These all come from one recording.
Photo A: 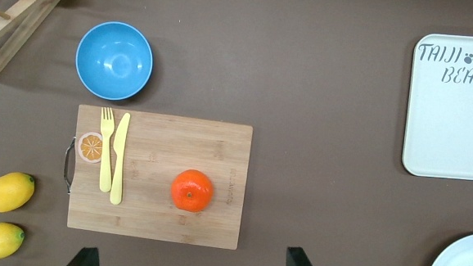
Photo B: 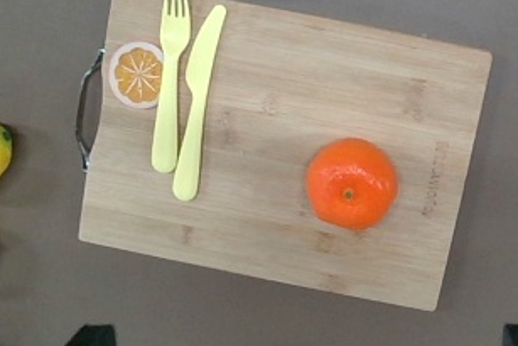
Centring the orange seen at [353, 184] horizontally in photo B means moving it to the left.
